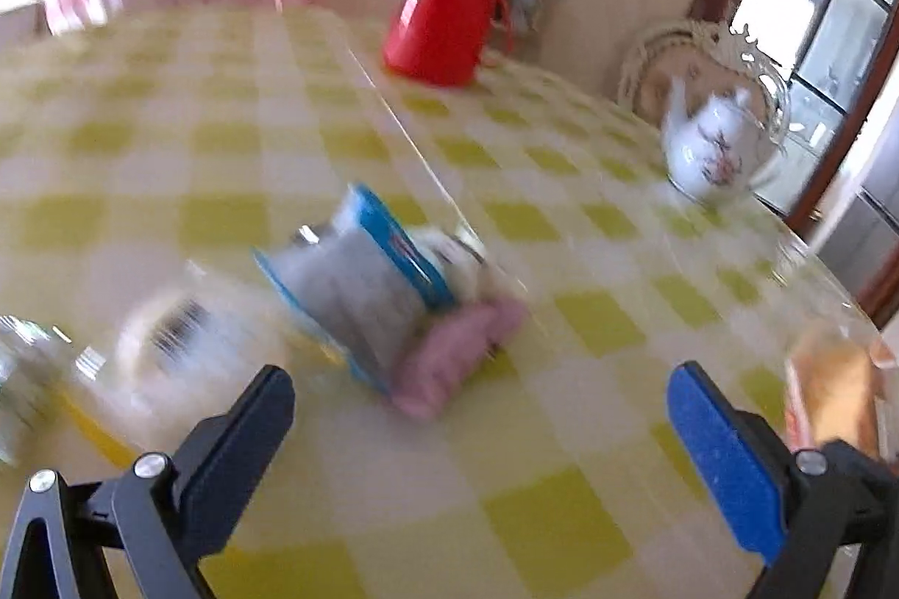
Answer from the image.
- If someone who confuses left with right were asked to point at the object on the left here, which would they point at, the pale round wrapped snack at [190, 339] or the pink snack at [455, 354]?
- the pink snack
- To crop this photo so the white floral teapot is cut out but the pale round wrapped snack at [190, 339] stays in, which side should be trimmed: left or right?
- right
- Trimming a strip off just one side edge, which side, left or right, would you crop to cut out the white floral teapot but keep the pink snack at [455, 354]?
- right
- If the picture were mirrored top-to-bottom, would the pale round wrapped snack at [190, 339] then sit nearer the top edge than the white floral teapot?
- yes
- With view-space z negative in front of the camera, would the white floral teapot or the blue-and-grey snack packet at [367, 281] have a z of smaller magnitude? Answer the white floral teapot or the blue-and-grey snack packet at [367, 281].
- the blue-and-grey snack packet
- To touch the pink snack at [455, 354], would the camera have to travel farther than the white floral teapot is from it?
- no
